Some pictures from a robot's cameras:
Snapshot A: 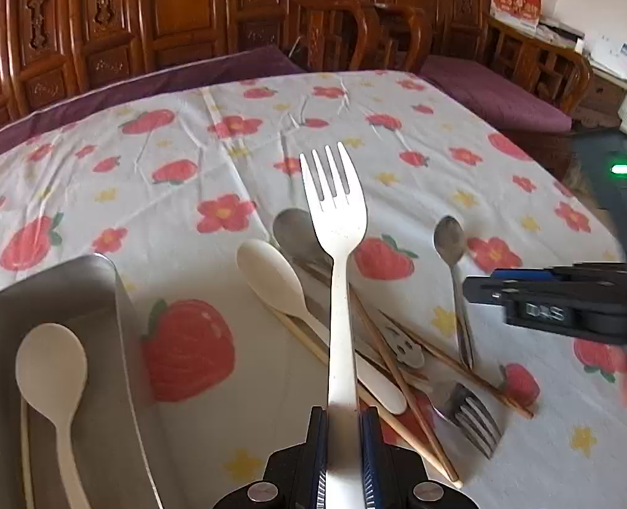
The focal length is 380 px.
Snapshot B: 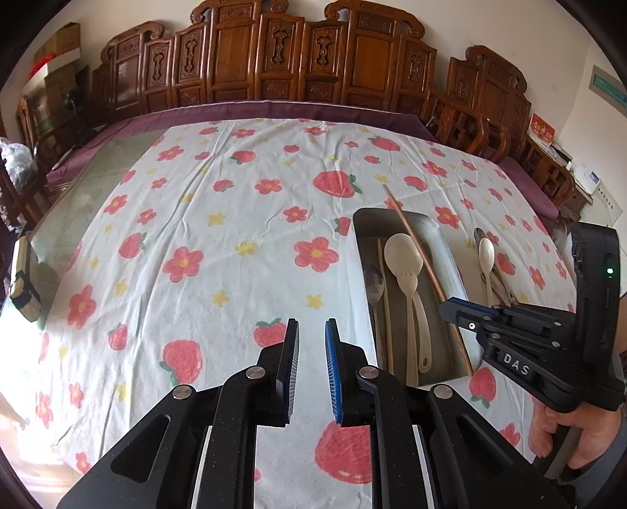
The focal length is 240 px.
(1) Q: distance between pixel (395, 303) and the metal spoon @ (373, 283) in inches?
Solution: 1.5
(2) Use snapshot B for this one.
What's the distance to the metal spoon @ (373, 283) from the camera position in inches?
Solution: 10.5
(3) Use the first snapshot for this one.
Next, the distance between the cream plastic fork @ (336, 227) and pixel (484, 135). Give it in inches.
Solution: 16.2
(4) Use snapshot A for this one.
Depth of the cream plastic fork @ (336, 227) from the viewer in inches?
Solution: 8.1
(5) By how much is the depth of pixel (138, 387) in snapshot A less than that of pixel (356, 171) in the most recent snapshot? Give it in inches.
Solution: 9.8
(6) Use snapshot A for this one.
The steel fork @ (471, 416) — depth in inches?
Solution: 7.7
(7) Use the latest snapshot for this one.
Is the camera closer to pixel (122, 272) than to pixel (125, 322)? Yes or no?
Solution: No
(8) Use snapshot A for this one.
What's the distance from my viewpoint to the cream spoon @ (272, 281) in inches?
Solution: 10.1
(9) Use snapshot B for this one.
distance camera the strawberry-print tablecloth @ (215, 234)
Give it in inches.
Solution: 12.1
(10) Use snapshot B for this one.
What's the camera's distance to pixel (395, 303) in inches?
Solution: 10.6
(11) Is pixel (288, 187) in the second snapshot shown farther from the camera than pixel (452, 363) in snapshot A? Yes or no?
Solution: Yes
